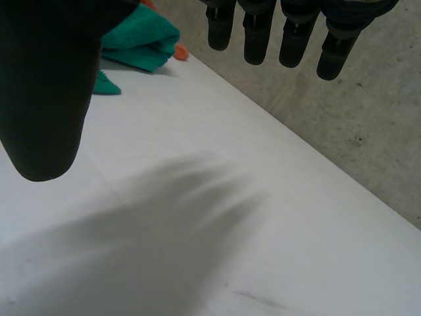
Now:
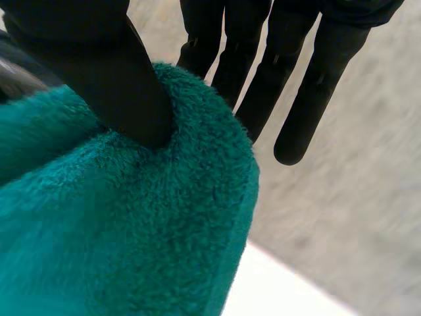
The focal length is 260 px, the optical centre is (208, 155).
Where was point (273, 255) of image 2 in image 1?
[324, 152]
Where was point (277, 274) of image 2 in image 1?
[326, 164]
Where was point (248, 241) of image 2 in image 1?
[300, 137]
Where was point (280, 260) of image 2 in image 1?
[329, 157]
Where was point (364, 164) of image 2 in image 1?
out of view
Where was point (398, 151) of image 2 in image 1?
out of view
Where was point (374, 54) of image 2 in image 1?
out of view
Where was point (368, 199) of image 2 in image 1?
out of view
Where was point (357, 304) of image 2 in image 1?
[400, 203]
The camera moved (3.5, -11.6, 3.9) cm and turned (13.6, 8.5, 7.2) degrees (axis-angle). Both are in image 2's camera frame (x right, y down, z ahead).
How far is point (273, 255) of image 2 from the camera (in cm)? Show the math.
In image 1: (324, 152)
Lens distortion: small
Corrected for the turn = (324, 152) rotated by (-13.6, -8.5, -7.2) degrees = (285, 201)
Parallax in y = 201 - 255 = -54 px
Pixels from centre = 201 - 155 = 46 px
Depth = (focal length * move down - pixels from centre * move ahead) / parallax = (260 * (-11.6) - 46 * 3.9) / (-54) = (-3016 - 179.4) / (-54) = -3195.4 / (-54) = 59.2 cm
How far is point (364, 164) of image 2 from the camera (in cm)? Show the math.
In image 1: out of view, so can't triangulate
Estimated depth ~ 51.1 cm
